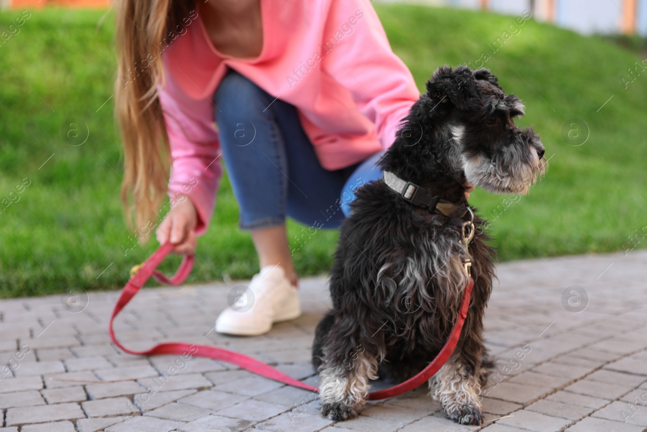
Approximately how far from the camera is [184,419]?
2367 millimetres

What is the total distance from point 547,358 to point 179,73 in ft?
8.21

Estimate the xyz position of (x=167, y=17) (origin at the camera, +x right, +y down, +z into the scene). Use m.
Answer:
(-0.84, -1.06, 3.31)

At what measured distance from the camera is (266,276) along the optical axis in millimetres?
3651

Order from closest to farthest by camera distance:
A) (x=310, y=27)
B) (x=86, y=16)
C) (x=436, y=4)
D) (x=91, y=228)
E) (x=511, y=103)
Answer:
(x=511, y=103), (x=310, y=27), (x=91, y=228), (x=86, y=16), (x=436, y=4)

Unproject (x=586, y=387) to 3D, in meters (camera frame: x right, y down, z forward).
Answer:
(1.15, 0.75, 2.68)

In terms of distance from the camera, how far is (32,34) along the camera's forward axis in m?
8.41

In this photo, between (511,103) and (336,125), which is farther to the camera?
(336,125)

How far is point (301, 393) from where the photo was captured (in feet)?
8.70

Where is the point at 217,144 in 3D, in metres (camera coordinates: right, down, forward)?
(-0.68, -0.45, 3.91)

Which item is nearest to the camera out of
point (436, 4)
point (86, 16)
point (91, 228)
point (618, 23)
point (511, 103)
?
point (511, 103)

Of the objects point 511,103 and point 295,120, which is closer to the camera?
point 511,103

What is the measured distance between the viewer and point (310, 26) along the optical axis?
10.9 feet

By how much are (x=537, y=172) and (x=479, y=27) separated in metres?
11.0

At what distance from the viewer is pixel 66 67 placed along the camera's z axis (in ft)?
27.2

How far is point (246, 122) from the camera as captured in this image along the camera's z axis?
3520 mm

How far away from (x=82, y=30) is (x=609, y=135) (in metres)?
8.85

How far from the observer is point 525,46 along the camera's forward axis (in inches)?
490

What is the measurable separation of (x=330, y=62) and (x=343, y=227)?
119 centimetres

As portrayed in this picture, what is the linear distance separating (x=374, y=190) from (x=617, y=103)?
11032mm

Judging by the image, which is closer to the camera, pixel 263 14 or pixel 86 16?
pixel 263 14

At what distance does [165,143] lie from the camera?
3639 mm

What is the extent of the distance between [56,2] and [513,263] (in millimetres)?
9641
